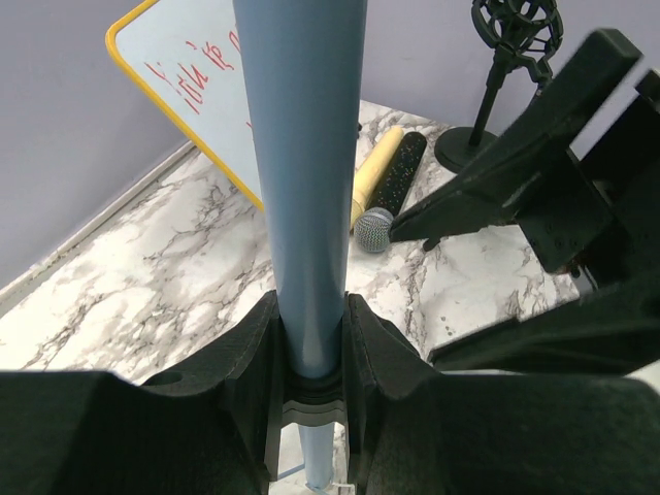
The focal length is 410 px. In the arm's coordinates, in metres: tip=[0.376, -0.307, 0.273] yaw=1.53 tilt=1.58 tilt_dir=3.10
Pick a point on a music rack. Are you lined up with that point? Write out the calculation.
Music rack: pixel (299, 155)
Where the gripper would land if lowered vertically: (318, 470)
Offset right in the picture ≈ -0.001 m
Offset up in the picture ≈ -0.024 m (as if seen from straight overhead; perspective puts the point's pixel above the landing spot)
Picture right, in the arm's axes = (cos(yaw), sin(yaw)) = (cos(1.53), sin(1.53)) = (0.041, 0.999)
Picture up, in the arm's axes = (-sin(yaw), cos(yaw)) = (-0.999, 0.041)
Move = offset right × picture right + offset up × picture up = -0.001 × (0.041, 0.999) + (-0.024) × (-0.999, 0.041) = (0.024, -0.002) m
New position = tip + move = (0.376, -0.307) + (0.024, -0.002) = (0.400, -0.309) m
Length of the move = √(0.024² + (-0.002)²) = 0.024 m
Lined up (within 0.02 m)? 0.024 ≥ 0.02, so no
